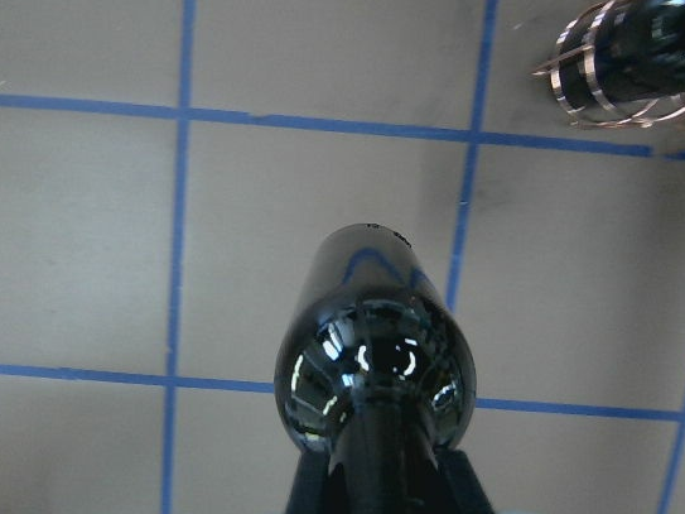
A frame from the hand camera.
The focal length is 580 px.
<question>Could you tell me how far apart the surface at column 503, row 116 and the surface at column 683, row 100 really are (mm)? Digits only.</question>
<answer>150</answer>
<question>dist the surface at column 206, row 371 to the surface at column 268, row 282 (mm)? Digits only.</question>
<answer>103</answer>
<question>Quick one: depth of the surface at column 683, row 100 (mm)? Digits only.</question>
<answer>489</answer>
<question>How much distance separates the camera from the surface at column 448, row 6 (mm)? Digits only.</question>
<answer>474</answer>
<question>How much distance separates the camera from the surface at column 218, row 336 (mm)? Digits only.</question>
<answer>525</answer>
<question>What is the distance between the camera and the surface at column 268, row 282 (mm)? Digits only.</question>
<answer>516</answer>
